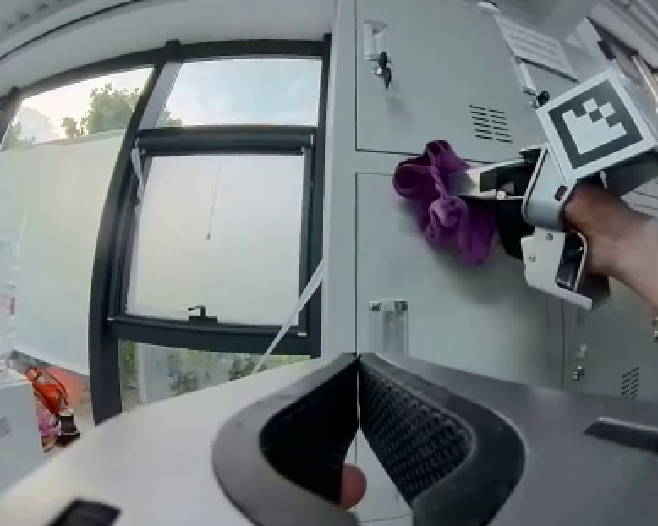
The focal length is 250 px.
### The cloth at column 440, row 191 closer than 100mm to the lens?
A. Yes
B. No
B

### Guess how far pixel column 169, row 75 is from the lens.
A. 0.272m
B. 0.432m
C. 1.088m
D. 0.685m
C

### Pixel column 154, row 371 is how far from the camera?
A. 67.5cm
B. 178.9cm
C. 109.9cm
C

